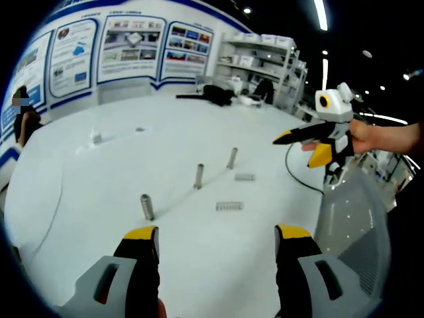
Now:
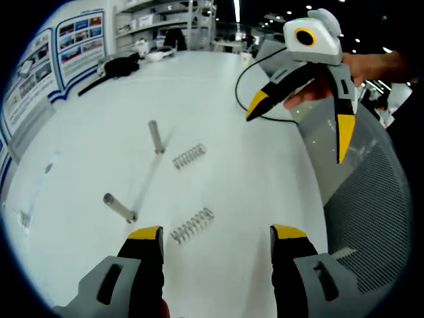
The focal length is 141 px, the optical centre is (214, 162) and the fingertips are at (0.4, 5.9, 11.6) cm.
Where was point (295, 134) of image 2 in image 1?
[317, 201]
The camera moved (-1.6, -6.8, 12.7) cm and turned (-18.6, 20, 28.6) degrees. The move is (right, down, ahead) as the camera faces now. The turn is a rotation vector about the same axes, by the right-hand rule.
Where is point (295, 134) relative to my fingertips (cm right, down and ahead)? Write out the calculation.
In image 1: (317, 201)
Lens distortion: too large to triangulate
Depth ~ 27.6 cm
Right of the camera ~ 18.4 cm
Down from the camera ~ -6.2 cm
Offset = (right, down, depth) - fingertips = (18.4, -6.2, 27.6) - (0.4, 5.9, 11.6) = (18.0, -12.1, 16.0) cm
If I closed now, would that point be between the fingertips? no
